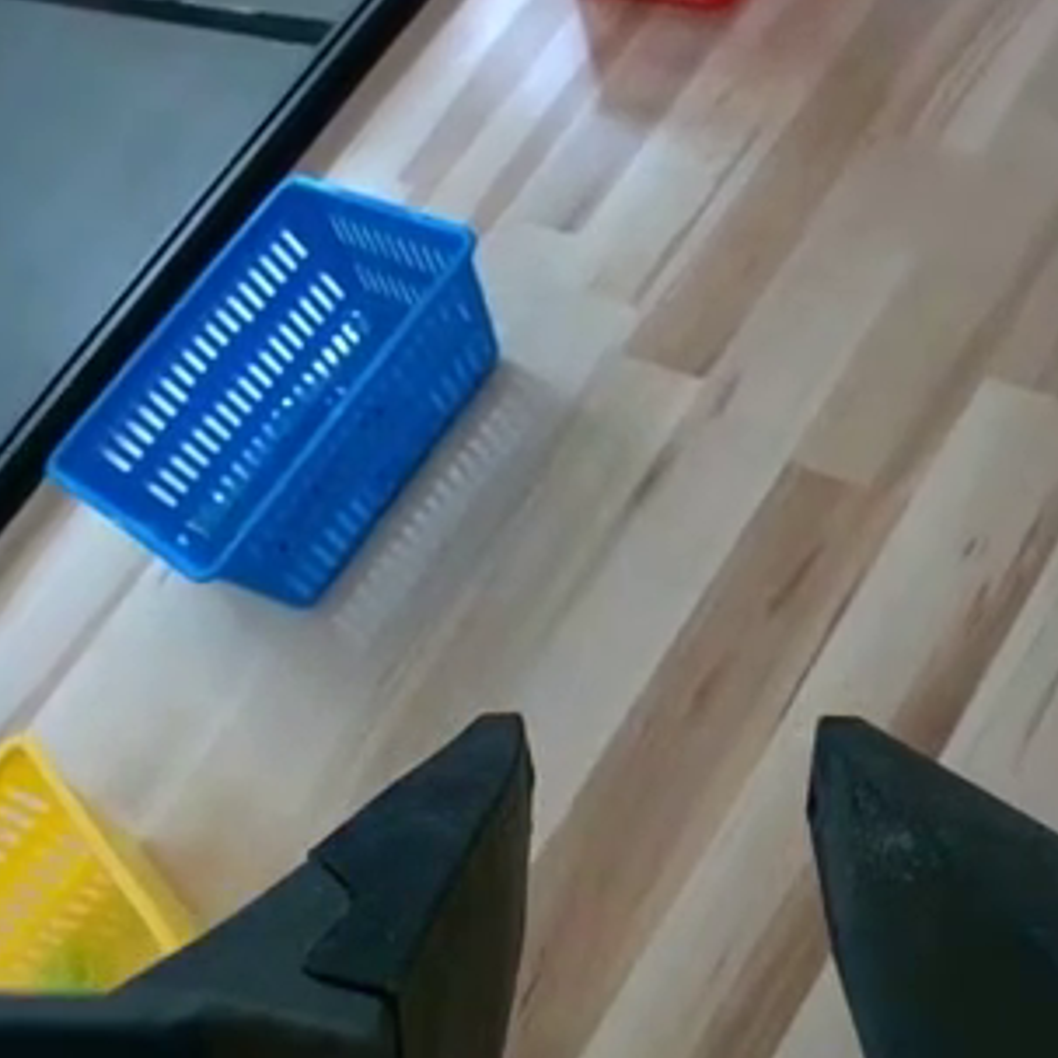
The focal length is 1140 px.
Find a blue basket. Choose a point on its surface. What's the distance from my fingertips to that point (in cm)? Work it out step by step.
Where the fingertips would meet: pixel (685, 775), depth ≈ 11.0 cm
Blue basket: pixel (288, 399), depth ≈ 47.6 cm
Ahead = object depth - fingertip depth = 47.6 - 11.0 = 36.6 cm
Right of the fingertips ≈ -13.3 cm
Down from the fingertips ≈ -9.4 cm
Total distance = √(ahead² + right² + down²) = √(36.6² + (-13.3)² + (-9.4)²) = 40.1 cm
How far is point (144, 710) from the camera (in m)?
0.425
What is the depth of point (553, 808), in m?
0.341
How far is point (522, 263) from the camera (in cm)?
46.2
